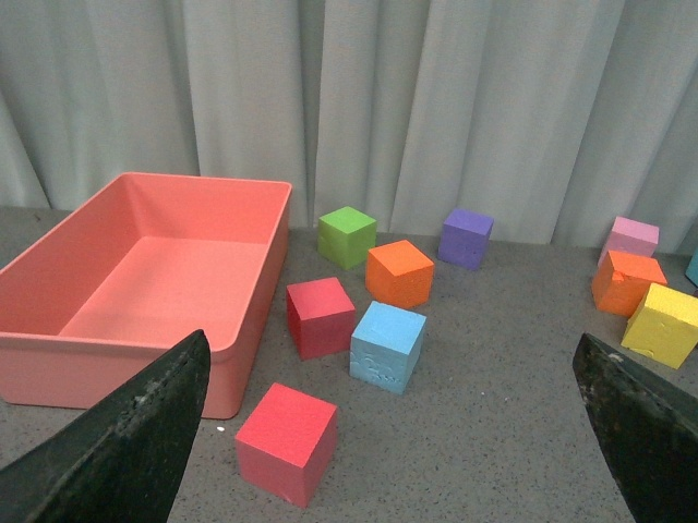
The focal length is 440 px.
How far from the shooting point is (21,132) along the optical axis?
68.0 centimetres

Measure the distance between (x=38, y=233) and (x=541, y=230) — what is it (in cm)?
79.4

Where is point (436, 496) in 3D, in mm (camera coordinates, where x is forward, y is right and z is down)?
(356, 73, 188)

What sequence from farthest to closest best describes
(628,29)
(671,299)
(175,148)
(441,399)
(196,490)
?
(175,148)
(628,29)
(671,299)
(441,399)
(196,490)

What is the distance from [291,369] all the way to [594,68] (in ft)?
1.782

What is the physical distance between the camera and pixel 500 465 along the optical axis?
0.382m

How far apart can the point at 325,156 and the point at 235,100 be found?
151 millimetres

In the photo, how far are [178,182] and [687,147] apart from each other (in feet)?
2.431

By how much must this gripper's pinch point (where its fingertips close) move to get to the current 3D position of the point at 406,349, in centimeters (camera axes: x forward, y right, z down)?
(31.0, 4.4, 5.8)

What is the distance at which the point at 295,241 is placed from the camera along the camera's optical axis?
685mm

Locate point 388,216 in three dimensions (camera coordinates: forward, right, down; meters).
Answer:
(0.726, 0.067, -0.086)

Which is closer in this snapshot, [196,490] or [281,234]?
[196,490]

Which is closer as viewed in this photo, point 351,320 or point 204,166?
point 351,320

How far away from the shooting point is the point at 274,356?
47.7cm

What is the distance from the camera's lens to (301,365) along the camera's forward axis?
0.469m

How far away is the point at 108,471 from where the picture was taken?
6.5cm

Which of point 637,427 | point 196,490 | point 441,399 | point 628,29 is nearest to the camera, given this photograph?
point 637,427

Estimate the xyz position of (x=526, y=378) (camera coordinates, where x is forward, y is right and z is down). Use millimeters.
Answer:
(470, 193, 120)

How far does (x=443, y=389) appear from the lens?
452 mm

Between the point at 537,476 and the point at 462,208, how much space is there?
438 millimetres

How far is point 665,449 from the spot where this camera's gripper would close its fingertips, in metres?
0.054

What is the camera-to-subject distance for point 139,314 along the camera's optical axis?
52.3 cm

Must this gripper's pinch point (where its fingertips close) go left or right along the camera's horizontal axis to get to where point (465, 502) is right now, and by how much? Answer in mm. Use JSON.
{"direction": "right", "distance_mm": 85}

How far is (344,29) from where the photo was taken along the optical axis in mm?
553

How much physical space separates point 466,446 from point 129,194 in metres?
0.551

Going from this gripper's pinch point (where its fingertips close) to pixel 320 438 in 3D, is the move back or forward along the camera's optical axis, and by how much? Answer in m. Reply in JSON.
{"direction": "forward", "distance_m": 0.228}

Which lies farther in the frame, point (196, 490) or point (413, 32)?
point (413, 32)
